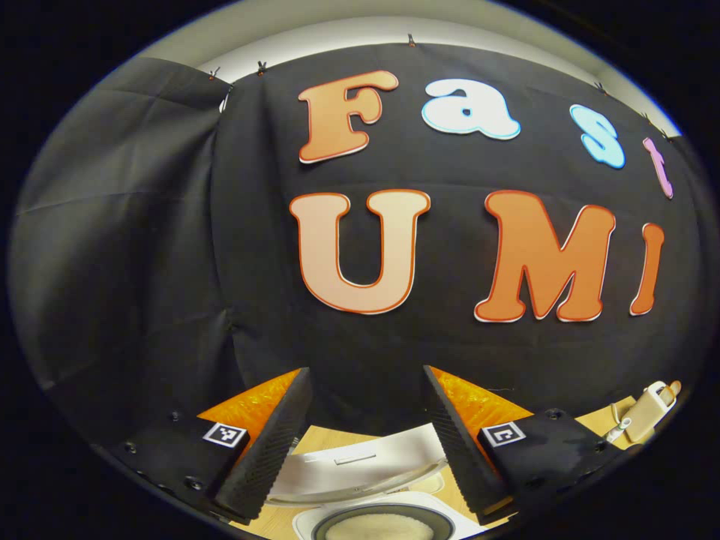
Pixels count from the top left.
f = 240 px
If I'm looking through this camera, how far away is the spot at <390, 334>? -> 50.8 cm
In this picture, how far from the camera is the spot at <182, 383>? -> 46.0 cm
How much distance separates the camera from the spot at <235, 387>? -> 64.2 cm
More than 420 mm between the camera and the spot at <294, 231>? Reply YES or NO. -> YES
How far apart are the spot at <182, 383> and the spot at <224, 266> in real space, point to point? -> 41.7 cm
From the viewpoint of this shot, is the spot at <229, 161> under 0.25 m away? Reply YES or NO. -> NO
